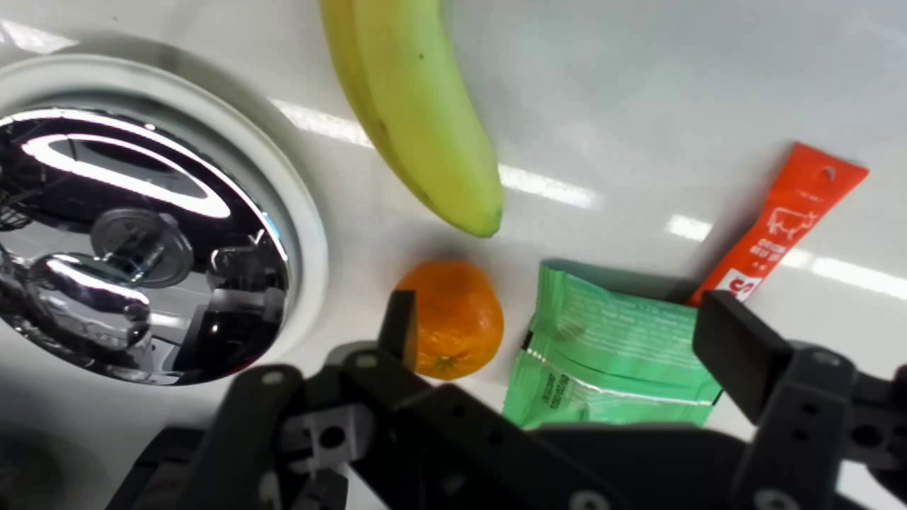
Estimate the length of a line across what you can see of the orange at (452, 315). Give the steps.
Real size ≈ 4.9 cm
Opposite edges: (439, 260), (466, 375)
Size in the image = √((466 − 439)² + (375 − 260)²) = 118 px
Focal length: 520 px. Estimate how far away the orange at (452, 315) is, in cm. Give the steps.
Distance from the camera = focal length × real size ÷ size in the image = 520 × 4.9 ÷ 118 = 21.6 cm
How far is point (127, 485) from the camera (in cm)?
26.2
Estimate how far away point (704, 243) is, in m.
0.229
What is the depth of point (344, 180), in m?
0.206
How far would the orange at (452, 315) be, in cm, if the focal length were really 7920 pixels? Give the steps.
Distance from the camera = focal length × real size ÷ size in the image = 7920 × 4.9 ÷ 118 = 328.9 cm
